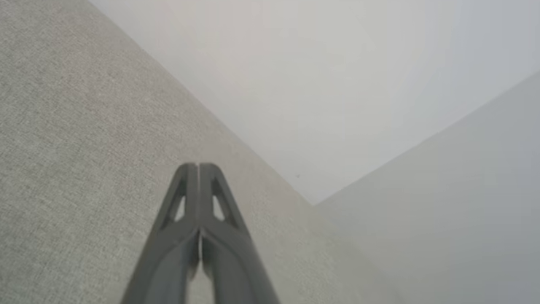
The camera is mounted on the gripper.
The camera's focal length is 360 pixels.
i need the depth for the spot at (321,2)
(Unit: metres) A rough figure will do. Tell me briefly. Estimated at 0.61 m.
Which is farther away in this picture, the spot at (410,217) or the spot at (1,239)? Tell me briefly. The spot at (410,217) is the more distant one.
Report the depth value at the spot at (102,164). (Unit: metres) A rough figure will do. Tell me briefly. Roughly 0.24 m.
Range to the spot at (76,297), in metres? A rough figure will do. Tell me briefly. Its depth is about 0.18 m.
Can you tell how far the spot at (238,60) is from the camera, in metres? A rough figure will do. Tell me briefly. The spot at (238,60) sits about 0.66 m away.
